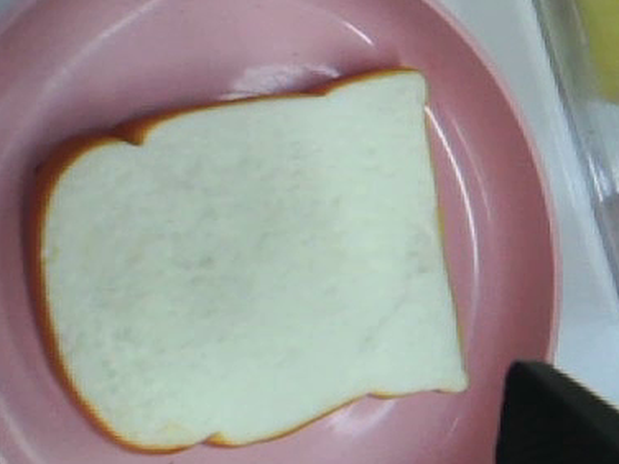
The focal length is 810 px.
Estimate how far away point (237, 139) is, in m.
0.238
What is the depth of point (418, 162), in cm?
26.1
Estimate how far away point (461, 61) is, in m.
0.264
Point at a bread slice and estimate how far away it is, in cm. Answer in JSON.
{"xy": [237, 259], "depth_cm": 23.8}
